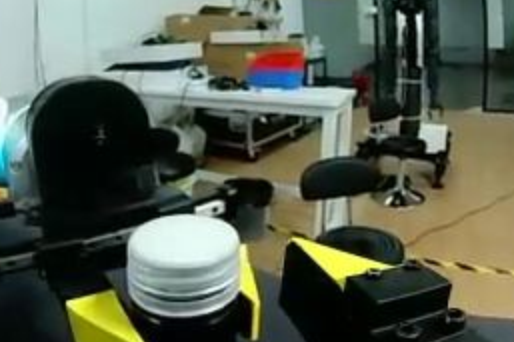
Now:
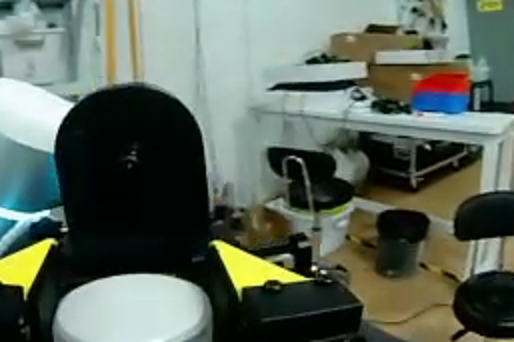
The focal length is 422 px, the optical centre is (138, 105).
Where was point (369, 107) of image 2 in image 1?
[206, 84]
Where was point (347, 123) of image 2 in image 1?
[185, 100]
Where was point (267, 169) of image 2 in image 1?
hidden
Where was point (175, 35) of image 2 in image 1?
[14, 18]
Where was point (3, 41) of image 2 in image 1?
out of view
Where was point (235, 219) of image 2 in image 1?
hidden
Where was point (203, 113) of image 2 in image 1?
hidden
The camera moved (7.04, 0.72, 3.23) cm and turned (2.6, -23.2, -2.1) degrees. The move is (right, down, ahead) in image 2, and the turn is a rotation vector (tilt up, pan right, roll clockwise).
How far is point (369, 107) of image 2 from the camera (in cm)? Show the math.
In image 1: (206, 84)
Lens distortion: too large to triangulate
Depth ≈ 175.9 cm
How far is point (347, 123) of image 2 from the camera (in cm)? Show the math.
In image 1: (185, 100)
Lens distortion: too large to triangulate
Depth ≈ 177.2 cm
